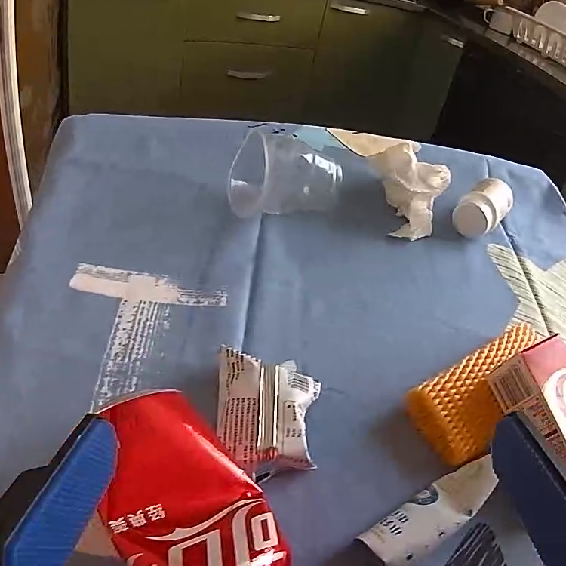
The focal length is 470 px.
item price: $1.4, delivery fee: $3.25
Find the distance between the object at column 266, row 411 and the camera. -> 24.3 centimetres
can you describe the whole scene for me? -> a table with a blue patterned cloth has various bits of litter and small items scattered on it, including a clear plastic cup on its side, a crumpled tissue, a small white bottle, a wrapper and a red can. there's also an orange textured block, a pink and white box and a white tube on the right, with two blue gripper fingers at the bottom edges. green kitchen cabinets and a dish rack are in the background.
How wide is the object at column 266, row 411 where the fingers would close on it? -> 5.0 centimetres
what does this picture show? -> it shows a kitchen table with a blue cloth and an assortment of rubbish and small objects on it, seen from just behind a gripper's blue fingers.
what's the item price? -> the item price is $1.4.
